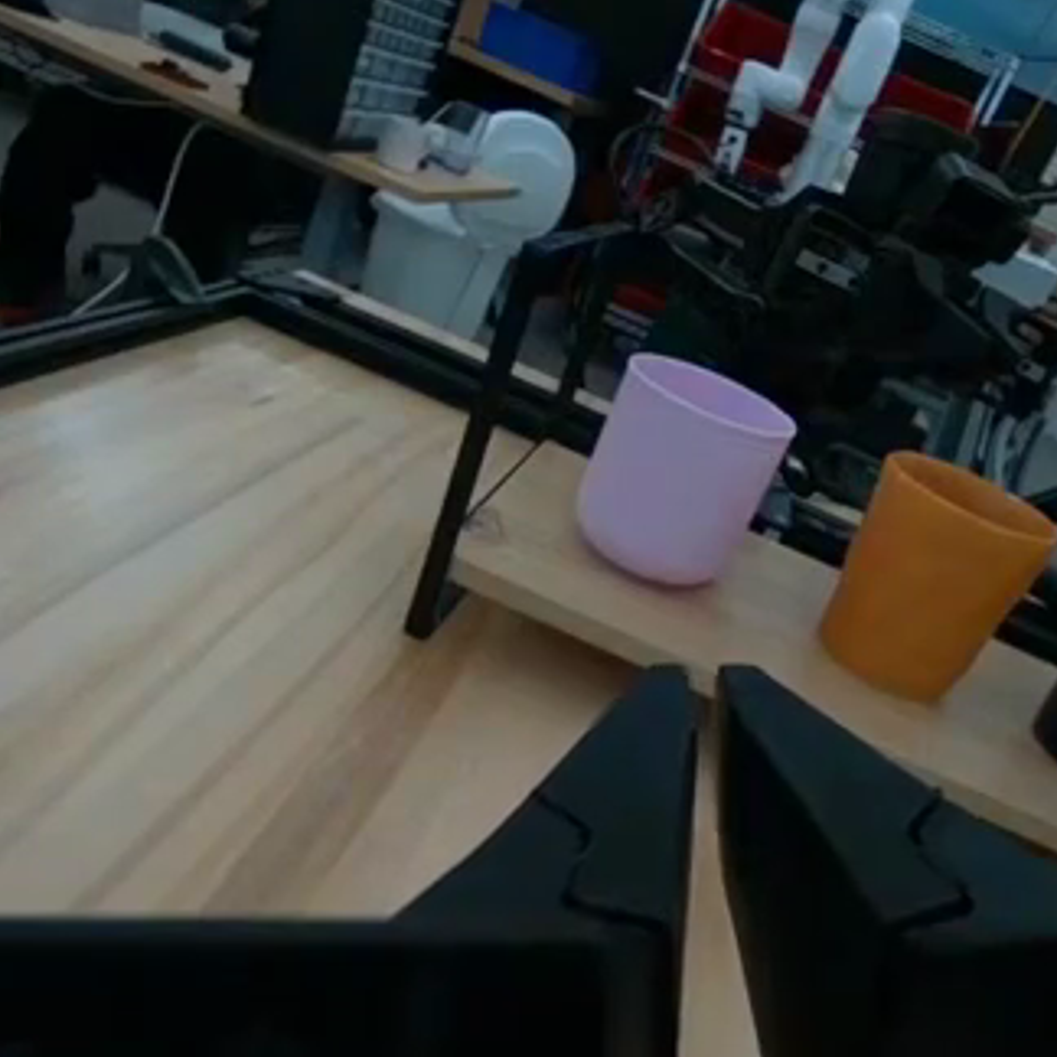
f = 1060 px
Is the orange mug more than 49 mm in width? Return JSON. -> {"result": true}
Give me a length estimate for the orange mug. (Unit: mm) Return JSON. -> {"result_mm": 119}
